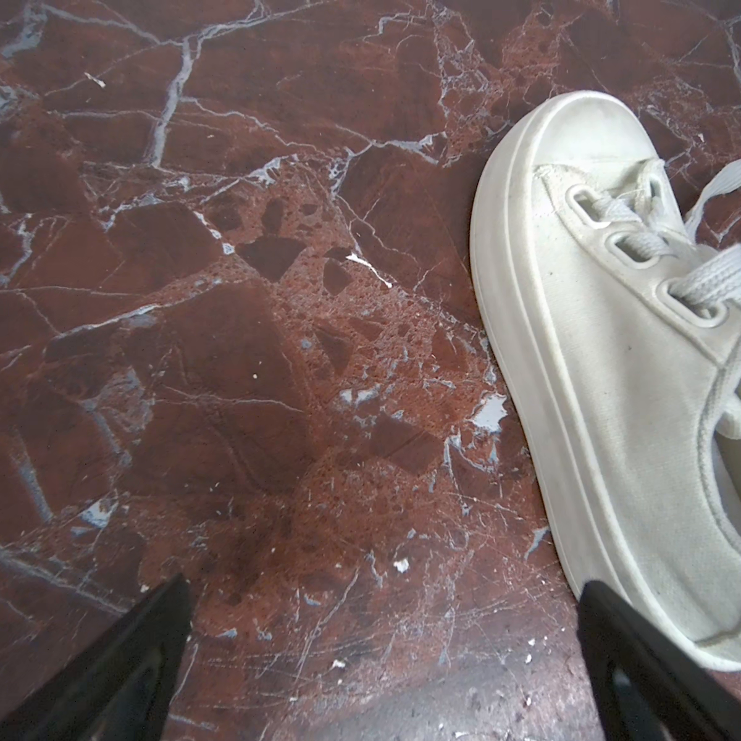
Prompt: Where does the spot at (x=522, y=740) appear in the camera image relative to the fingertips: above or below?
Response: In the camera image, the spot at (x=522, y=740) is below the fingertips.

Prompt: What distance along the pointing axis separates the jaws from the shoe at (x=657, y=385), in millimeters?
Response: The shoe at (x=657, y=385): 73 millimeters.

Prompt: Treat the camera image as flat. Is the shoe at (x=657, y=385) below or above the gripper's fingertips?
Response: In the camera image, the shoe at (x=657, y=385) is above the gripper's fingertips.

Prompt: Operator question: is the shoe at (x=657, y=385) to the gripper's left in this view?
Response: nope

